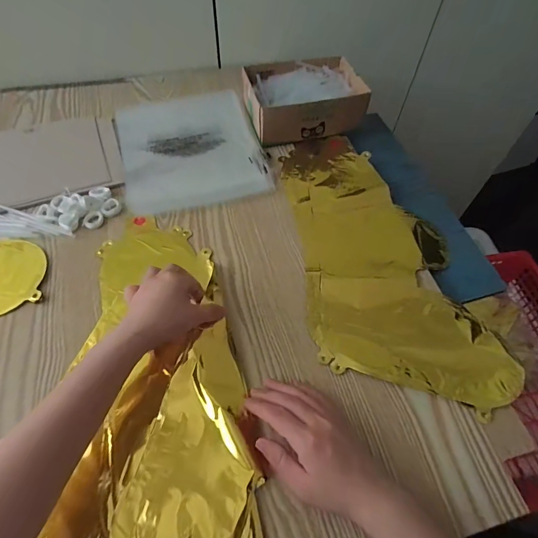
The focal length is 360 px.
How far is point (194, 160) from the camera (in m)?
0.559
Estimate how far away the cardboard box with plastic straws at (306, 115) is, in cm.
60.6
